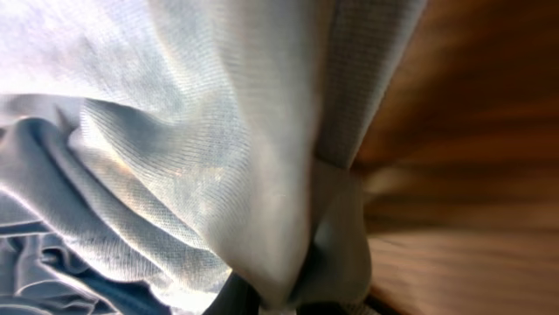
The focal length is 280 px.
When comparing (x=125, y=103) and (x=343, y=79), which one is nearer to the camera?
(x=343, y=79)

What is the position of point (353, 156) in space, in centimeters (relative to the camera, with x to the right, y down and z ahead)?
(2.0, 0.0, 7.4)

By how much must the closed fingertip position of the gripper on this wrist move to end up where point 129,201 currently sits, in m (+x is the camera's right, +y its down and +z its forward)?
(-0.058, -0.017, 0.017)

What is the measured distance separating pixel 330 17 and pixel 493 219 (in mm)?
61

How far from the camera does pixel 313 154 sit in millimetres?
78

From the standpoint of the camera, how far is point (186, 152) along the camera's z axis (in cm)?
9.3

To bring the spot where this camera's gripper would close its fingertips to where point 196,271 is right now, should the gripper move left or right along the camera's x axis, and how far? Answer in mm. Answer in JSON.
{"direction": "left", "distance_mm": 32}

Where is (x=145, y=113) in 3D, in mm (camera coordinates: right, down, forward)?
(-44, -14, 95)

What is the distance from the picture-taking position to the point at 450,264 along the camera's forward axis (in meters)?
0.08

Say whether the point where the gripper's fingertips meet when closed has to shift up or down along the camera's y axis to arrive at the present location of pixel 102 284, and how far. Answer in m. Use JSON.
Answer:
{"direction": "down", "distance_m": 0.034}

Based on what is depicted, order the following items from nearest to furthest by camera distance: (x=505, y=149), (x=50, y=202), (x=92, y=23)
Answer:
(x=505, y=149)
(x=92, y=23)
(x=50, y=202)

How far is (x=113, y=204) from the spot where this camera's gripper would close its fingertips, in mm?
72

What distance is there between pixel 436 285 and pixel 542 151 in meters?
0.05

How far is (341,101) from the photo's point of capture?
69 mm

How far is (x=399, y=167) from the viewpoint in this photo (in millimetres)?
71

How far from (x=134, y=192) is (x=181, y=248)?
0.03 m

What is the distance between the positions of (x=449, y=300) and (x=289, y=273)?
0.175 ft

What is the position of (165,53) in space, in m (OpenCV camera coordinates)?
(-0.031, -0.028, 0.078)

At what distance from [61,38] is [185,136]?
0.05 meters

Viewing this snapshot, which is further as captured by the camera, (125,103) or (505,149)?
(125,103)

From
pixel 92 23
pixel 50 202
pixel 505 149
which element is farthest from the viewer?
pixel 50 202

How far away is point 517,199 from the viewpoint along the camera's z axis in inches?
2.47

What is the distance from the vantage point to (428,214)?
0.07 metres

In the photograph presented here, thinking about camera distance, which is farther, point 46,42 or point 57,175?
point 57,175

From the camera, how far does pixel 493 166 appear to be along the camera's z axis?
61mm

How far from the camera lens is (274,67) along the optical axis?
0.07 metres

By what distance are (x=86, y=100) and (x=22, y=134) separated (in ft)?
0.17
